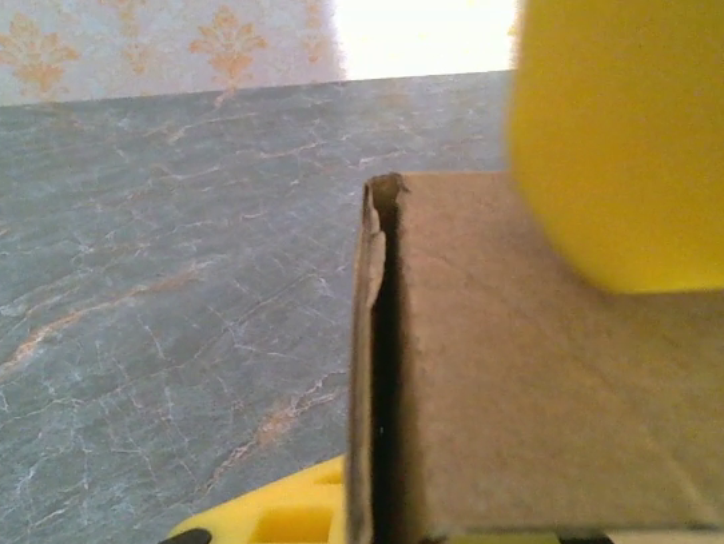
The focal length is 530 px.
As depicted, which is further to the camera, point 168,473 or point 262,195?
point 262,195

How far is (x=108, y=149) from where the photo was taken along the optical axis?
359 mm

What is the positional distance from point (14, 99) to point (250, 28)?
192mm

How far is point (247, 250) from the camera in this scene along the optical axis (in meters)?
0.28

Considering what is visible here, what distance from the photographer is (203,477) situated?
17.8 centimetres

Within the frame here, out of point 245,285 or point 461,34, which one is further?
point 461,34

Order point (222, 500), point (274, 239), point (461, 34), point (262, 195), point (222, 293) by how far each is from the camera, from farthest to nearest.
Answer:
point (461, 34) > point (262, 195) > point (274, 239) > point (222, 293) > point (222, 500)

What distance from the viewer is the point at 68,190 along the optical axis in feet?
1.04

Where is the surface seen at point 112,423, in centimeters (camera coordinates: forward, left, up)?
(19.4, 9.1, -5.5)

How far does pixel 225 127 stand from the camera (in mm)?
391

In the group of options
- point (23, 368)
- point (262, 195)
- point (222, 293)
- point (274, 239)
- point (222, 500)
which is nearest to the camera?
point (222, 500)

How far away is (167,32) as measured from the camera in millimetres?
413

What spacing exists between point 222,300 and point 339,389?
0.07 meters

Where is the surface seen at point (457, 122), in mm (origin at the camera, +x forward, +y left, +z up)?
(408, -75, 117)

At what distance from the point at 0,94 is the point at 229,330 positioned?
326mm

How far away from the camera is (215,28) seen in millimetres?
420

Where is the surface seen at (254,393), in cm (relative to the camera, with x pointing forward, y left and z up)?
(20.5, 4.1, -4.7)

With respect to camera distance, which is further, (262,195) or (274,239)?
(262,195)

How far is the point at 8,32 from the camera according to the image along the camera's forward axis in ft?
1.26

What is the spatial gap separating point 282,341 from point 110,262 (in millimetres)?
106

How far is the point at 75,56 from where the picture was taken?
406mm

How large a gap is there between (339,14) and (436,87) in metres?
0.10

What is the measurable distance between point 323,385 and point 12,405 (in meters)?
0.12
